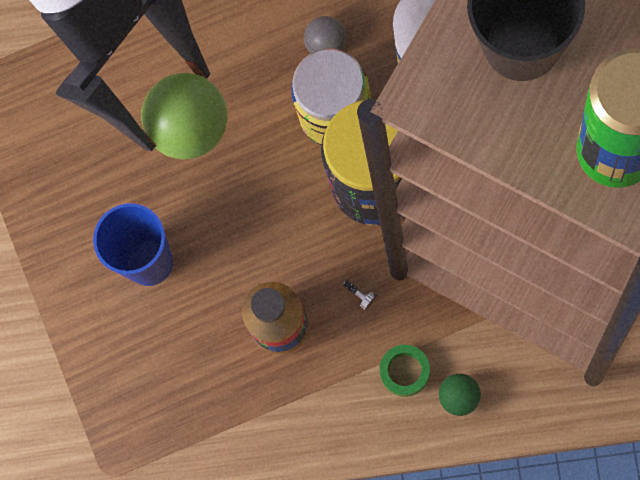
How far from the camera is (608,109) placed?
1023 mm

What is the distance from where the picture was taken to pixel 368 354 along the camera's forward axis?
1.681 metres

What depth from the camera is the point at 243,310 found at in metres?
1.615

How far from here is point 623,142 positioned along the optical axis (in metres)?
1.041

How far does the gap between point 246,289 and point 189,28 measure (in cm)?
41.4

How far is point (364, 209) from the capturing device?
1.639 m

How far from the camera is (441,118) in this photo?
116.9cm

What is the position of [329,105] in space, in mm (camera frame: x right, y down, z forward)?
(9, -125, 1632)

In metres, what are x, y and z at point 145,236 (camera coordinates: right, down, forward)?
(-0.170, -0.003, 1.703)

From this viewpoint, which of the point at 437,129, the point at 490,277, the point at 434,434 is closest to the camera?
the point at 437,129

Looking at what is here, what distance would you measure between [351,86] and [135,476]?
1.394 ft

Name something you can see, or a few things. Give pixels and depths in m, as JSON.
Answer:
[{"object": "cup", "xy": [524, 33], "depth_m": 1.173}, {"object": "bolt", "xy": [361, 294], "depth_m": 1.681}]

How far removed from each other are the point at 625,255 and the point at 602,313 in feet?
0.437

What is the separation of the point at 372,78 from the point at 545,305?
333 millimetres

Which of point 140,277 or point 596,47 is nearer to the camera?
point 596,47

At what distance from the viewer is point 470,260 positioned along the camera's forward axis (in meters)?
1.549

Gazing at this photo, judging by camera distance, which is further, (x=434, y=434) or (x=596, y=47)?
(x=434, y=434)

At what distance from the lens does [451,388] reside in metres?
1.632
